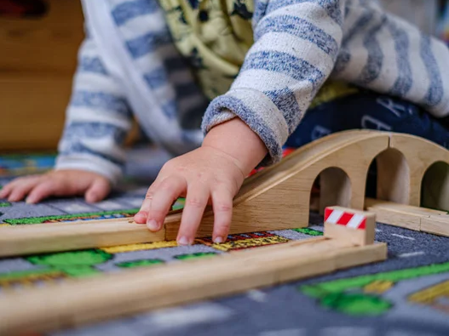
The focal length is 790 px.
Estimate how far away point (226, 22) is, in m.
0.843
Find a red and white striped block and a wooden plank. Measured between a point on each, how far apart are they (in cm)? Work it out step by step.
Red and white striped block: pixel (345, 219), depth ≈ 58.1 cm
Wooden plank: pixel (60, 238), depth ≈ 56.2 cm
Offset in the image plane ≈ 20.8 cm
Depth offset = 58.1 - 56.2 = 1.9 cm
Straight-line distance = sqrt(offset in the image plane^2 + depth offset^2) = sqrt(20.8^2 + 1.9^2) = 20.9 cm
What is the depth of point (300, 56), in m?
0.687
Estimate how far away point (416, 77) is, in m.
0.813
